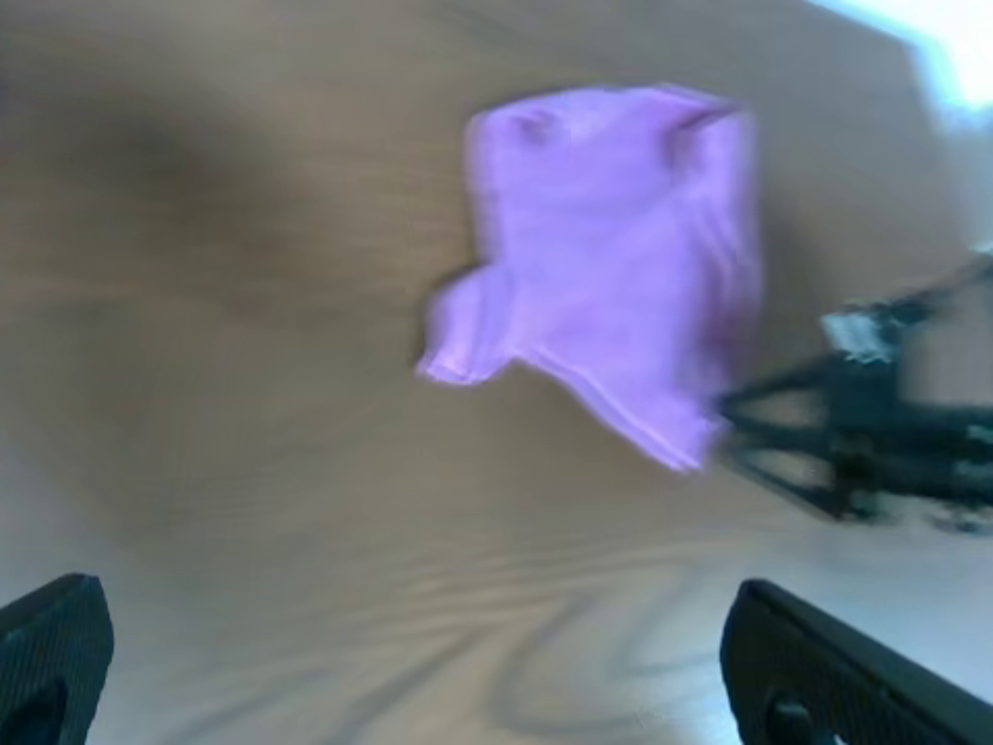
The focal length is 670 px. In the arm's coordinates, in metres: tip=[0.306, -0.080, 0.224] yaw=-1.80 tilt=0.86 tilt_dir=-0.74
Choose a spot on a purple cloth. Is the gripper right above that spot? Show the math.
Purple cloth: at (609, 299)
Spot straight below the gripper: (138, 573)
Offset right in the picture ≈ 0.289 m
Offset up in the picture ≈ 0.186 m
Picture right, in the arm's axes = (cos(yaw), sin(yaw)) = (cos(-1.80), sin(-1.80)) = (-0.227, -0.974)
Picture up, in the arm's axes = (-sin(yaw), cos(yaw)) = (0.974, -0.227)
Move = offset right * picture right + offset up * picture up = 0.289 * (-0.227, -0.974) + 0.186 * (0.974, -0.227) = (0.116, -0.324) m
Goal = tip + move = (0.306, -0.080) + (0.116, -0.324) = (0.422, -0.404) m
Length of the move = sqrt(0.116^2 + (-0.324)^2) = 0.344 m
Lined up (within 0.02 m)? 0.344 >= 0.02, so no
